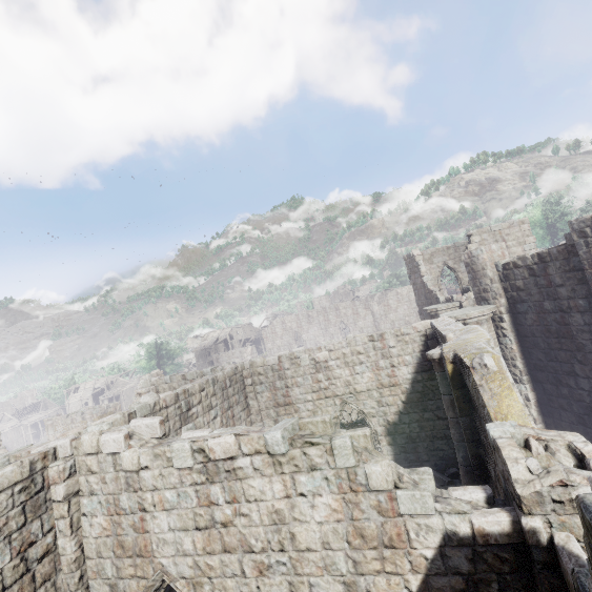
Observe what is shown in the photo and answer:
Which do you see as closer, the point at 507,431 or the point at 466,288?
the point at 507,431

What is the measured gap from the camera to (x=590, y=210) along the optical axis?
178 feet

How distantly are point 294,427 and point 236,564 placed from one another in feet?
8.74

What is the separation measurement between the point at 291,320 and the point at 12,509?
5175 cm

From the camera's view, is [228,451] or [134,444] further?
[134,444]

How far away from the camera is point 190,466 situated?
6.54m

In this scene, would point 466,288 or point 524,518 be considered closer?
point 524,518

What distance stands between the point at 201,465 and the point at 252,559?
1.86m

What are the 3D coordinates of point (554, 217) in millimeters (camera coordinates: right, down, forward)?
(42025, -12774, 54034)

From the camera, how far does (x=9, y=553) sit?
647 cm

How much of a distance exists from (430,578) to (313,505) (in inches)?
79.7

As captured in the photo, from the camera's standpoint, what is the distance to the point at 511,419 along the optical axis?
22.3ft

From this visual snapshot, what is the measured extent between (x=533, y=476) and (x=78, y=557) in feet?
28.7

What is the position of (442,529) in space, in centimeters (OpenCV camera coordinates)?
(225, 359, 530)

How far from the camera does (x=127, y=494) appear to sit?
23.2 ft

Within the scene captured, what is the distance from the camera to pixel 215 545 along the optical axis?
646cm

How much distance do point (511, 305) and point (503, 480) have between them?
10.8 metres

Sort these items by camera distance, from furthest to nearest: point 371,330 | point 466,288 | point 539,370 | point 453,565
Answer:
1. point 371,330
2. point 466,288
3. point 539,370
4. point 453,565

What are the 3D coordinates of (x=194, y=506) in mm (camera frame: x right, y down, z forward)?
(-1961, 4046, 6630)

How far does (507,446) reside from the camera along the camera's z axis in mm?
5285

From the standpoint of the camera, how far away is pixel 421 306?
25858mm

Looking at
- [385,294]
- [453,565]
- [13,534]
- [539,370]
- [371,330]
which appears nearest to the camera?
[453,565]

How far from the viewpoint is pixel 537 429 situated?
5613 millimetres
